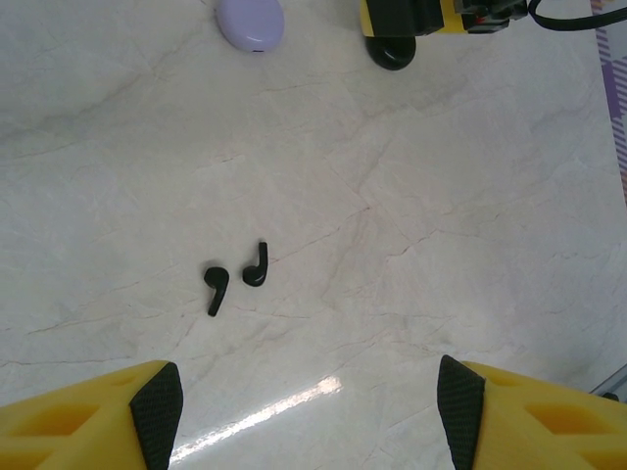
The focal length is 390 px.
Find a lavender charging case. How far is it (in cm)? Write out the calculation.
Position in the image: (251, 23)
Endpoints: (219, 25), (283, 25)
Span in the image = 283 − 219 = 64 px
True span ≈ 4.7 cm
Depth = focal length × true span / span in the image = 390 × 4.7 / 64 = 28.6 cm
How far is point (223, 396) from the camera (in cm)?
25.8
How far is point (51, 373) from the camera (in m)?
0.213
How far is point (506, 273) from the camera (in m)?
0.415
